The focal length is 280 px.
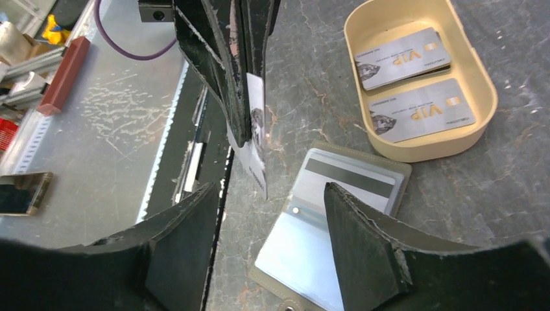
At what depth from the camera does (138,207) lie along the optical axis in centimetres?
37.7

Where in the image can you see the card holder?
(325, 240)

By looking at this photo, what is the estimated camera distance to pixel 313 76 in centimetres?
35.4

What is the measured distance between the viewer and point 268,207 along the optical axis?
0.997 ft

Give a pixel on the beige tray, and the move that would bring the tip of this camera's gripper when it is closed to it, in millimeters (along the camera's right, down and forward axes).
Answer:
(421, 153), offset (128, -19, 89)

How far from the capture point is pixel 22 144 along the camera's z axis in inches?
23.21

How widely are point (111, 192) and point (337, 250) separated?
0.397 meters

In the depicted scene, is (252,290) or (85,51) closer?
(252,290)

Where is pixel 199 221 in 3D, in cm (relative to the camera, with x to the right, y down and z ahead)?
(-2.9, 2.5, 11.0)

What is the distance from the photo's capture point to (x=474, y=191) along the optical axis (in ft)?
0.766

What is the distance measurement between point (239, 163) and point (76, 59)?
538mm

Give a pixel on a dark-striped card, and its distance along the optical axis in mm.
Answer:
(349,179), 264 mm

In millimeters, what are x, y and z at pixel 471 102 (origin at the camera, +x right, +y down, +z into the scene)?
(183, -50, 257)

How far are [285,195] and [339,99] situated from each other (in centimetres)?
12.8

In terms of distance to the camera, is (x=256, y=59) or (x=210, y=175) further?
(x=210, y=175)

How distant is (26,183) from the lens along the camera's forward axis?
0.491 m

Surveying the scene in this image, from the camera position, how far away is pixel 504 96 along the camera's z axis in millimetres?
254

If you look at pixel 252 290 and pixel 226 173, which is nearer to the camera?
pixel 252 290

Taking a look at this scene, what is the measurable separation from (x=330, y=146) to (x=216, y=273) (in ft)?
0.596

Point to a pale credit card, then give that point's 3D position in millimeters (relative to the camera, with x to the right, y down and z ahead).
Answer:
(257, 133), at (-7, -11, 128)

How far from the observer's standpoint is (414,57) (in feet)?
0.966
